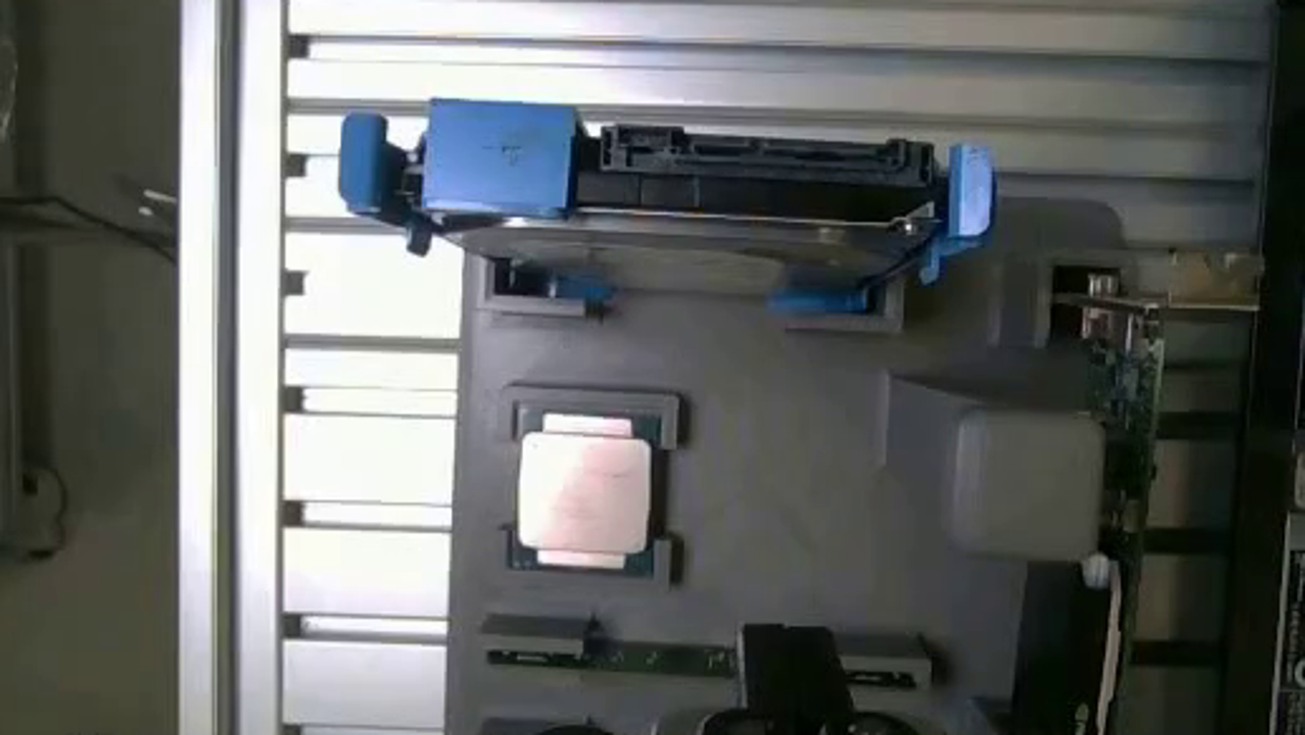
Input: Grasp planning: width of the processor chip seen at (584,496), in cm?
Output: about 4.4 centimeters
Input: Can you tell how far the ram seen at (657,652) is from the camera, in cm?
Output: about 33.2 centimeters
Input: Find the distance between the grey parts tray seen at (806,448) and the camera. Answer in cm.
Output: about 33.0 centimeters
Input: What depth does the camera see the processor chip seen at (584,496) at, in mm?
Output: about 319 millimeters
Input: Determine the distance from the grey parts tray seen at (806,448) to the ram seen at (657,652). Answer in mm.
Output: about 85 millimeters
